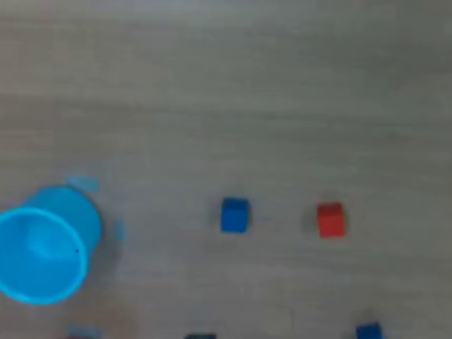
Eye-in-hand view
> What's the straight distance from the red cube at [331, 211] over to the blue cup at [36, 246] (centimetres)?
30.4 cm
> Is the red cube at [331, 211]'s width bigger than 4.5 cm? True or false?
false
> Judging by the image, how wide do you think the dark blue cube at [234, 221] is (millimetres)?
26 mm
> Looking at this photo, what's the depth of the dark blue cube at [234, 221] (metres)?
0.613 m
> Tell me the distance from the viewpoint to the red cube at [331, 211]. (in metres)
0.619 m
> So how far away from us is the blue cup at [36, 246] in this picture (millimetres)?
653 mm
